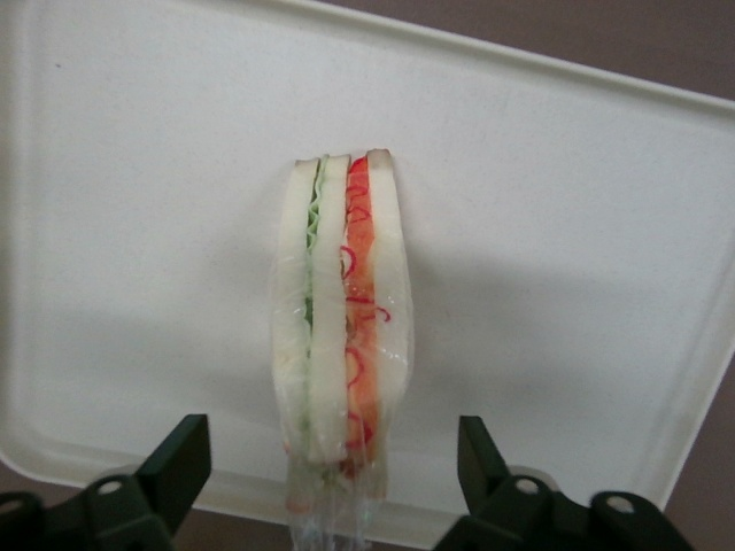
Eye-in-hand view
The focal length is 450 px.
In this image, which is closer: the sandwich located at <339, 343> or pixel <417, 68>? sandwich located at <339, 343>
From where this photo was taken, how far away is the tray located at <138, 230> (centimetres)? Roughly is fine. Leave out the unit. 22
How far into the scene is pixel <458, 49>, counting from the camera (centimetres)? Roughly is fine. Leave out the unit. 20
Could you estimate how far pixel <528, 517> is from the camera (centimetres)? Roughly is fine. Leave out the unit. 9
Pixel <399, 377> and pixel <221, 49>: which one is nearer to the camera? pixel <399, 377>
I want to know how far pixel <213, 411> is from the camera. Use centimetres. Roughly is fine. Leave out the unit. 25
